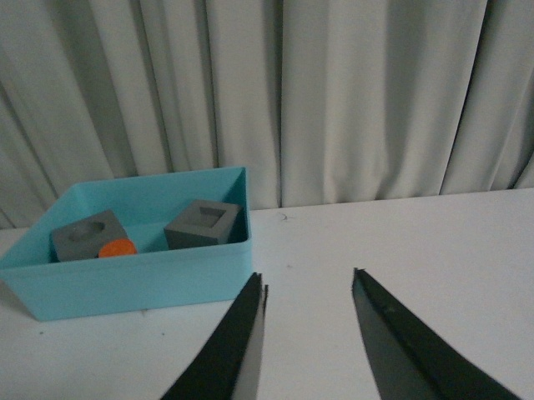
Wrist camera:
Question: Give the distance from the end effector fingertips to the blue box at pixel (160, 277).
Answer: The fingertips are 363 mm from the blue box.

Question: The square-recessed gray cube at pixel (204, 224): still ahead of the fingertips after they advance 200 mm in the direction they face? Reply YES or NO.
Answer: YES

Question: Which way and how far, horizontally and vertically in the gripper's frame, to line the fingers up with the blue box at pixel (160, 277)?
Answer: To center the blue box at pixel (160, 277) on the tool axis, the gripper moves 146 mm left and 225 mm down.

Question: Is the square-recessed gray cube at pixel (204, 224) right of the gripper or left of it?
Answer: It's left for the square-recessed gray cube at pixel (204, 224).

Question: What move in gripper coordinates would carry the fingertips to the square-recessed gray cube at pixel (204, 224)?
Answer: The TCP reaches the square-recessed gray cube at pixel (204, 224) after a tool-frame translation of 105 mm left, 211 mm down and 347 mm forward.

